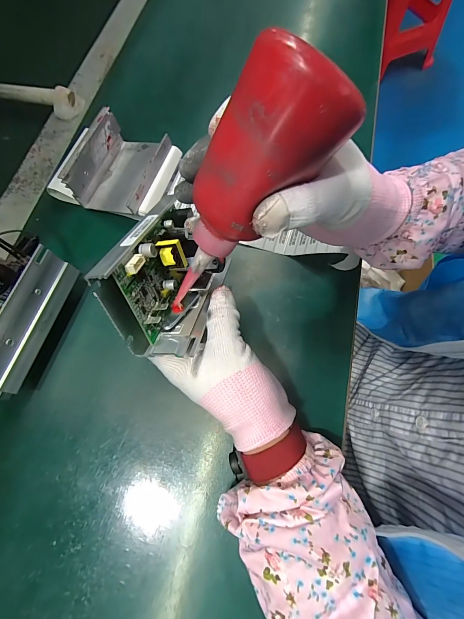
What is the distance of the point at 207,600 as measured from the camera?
239 mm

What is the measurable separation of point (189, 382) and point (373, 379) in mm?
250

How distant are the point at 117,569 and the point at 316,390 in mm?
225

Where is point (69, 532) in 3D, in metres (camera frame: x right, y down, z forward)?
(-0.138, 0.190, 0.261)

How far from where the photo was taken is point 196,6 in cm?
55.0

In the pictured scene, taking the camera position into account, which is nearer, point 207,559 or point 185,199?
point 185,199

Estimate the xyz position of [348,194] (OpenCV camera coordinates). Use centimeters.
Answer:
(7.1, -7.0, 18.7)

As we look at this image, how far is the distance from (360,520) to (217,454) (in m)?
0.12

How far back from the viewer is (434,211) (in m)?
0.23

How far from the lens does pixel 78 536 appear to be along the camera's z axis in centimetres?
26.0

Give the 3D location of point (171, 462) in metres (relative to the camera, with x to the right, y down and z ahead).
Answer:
(-0.054, 0.138, 0.277)

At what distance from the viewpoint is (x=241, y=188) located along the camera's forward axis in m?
0.16

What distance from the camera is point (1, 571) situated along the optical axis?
257 mm

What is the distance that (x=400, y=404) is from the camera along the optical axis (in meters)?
0.31

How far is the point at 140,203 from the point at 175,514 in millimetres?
315

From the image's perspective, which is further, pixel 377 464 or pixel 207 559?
pixel 377 464

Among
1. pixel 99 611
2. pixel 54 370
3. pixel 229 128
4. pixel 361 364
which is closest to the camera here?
pixel 229 128

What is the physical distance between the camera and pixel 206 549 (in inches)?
9.89

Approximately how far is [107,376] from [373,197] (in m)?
0.28

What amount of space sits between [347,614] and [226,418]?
0.430 ft

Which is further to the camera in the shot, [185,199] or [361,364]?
[361,364]

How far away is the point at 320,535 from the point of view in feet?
0.65

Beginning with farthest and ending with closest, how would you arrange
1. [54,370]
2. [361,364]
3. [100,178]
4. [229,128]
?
[361,364] > [100,178] > [54,370] > [229,128]
